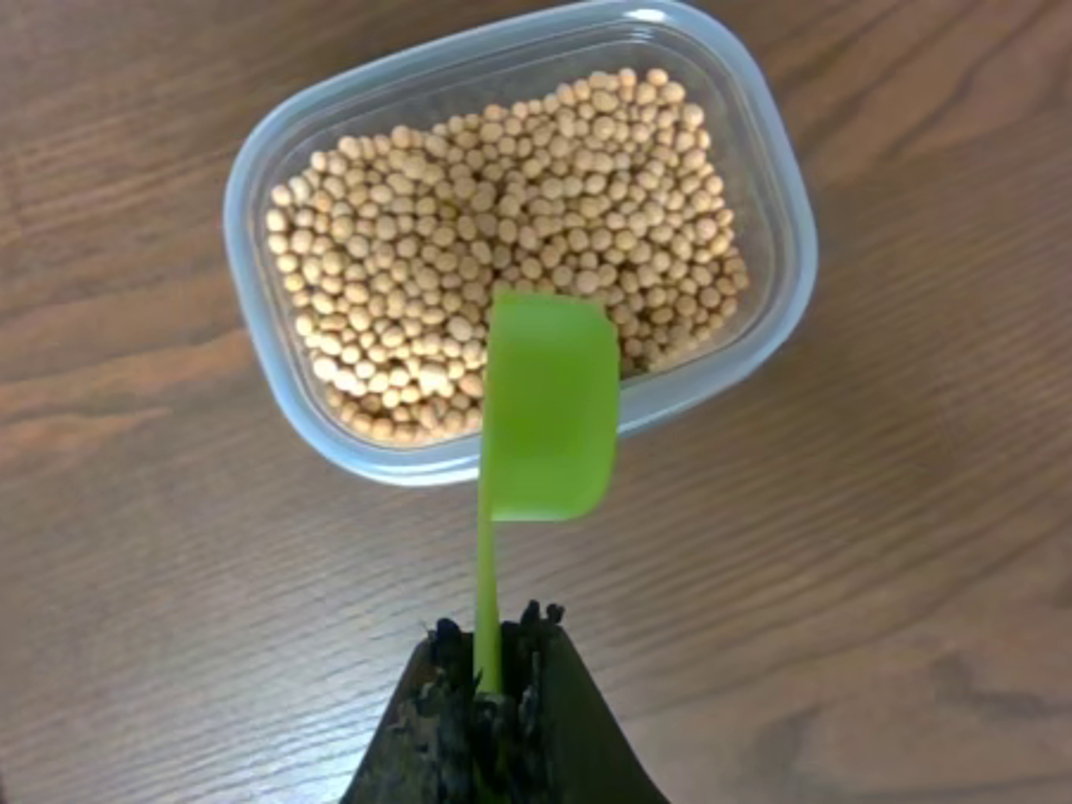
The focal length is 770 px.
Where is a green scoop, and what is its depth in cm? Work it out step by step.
Pixel: (550, 405)
Edge pixels: (480, 491), (599, 499)
Size in pixels = √((599 - 480)² + (499 - 491)²) = 119 px
Real size ≈ 2.1 cm
Distance from the camera = focal length · real size / size in pixels = 770 · 2.1 / 119 = 13.6 cm
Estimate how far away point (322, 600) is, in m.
0.280
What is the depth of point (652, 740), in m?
0.281
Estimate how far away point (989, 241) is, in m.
0.293
